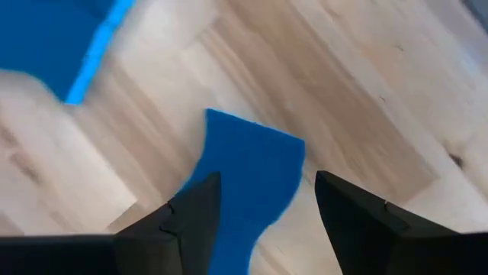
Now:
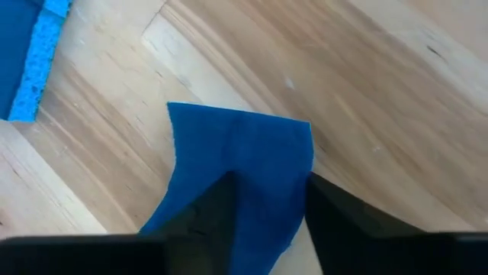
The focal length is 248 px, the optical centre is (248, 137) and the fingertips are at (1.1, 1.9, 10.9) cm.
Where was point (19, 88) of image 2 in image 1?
[78, 79]
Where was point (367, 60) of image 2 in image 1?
[343, 99]
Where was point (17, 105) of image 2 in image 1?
[74, 91]
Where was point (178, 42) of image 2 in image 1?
[208, 62]
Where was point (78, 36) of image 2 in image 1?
[127, 43]
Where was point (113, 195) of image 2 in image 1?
[145, 175]
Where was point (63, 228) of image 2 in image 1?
[101, 195]
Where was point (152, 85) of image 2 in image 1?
[184, 91]
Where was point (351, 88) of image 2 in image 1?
[330, 116]
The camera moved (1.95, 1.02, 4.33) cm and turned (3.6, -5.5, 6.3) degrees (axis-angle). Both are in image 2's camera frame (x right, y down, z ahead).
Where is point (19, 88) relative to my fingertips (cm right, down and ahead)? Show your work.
Match in image 1: (78, 79)
Lens distortion: small
Without the rotation = (78, 79) rotated by (-3.6, 5.5, -6.3) degrees = (108, 114)
Shift in x = 108 − 19 = 89 px
Pixels from centre = 108 − 248 = -140 px
Depth = (focal length × move right − pixels from centre × move ahead) ÷ shift = (248 × 1.95 − (-140) × 4.33) ÷ 89 = (483.6 − (-606.2)) ÷ 89 = 1089.8 ÷ 89 = 12.2 cm
Right of the camera ≈ -11.5 cm
Down from the camera ≈ -2.5 cm
Offset = (right, down, depth) − fingertips = (-11.5, -2.5, 12.2) − (1.1, 1.9, 10.9) = (-12.6, -4.4, 1.3) cm
If I closed now, would that point be between the fingertips? no
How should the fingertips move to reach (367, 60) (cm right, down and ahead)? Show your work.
Match in image 1: (343, 99)
Lens distortion: small
Without the rotation = (343, 99) rotated by (-3.6, 5.5, -6.3) degrees = (366, 102)
Shift in y = 102 − 60 = 42 px
Pixels from centre = 102 − 137 = -35 px
Depth = (focal length × move down − pixels from centre × move ahead) ÷ shift = (248 × 1.02 − (-35) × 4.33) ÷ 42 = (252.96 − (-151.55)) ÷ 42 = 404.51 ÷ 42 = 9.6 cm
Right of the camera = (x − centre x) × depth ÷ focal length = (367 − 248) × 9.6 ÷ 248 = 4.6 cm
Down from the camera = (y − centre y) × depth ÷ focal length = (60 − 137) × 9.6 ÷ 248 = -3.0 cm
Offset = (right, down, depth) − fingertips = (4.6, -3.0, 9.6) − (1.1, 1.9, 10.9) = (3.5, -4.9, -1.3) cm
If I closed now, would that point be between the fingertips? no
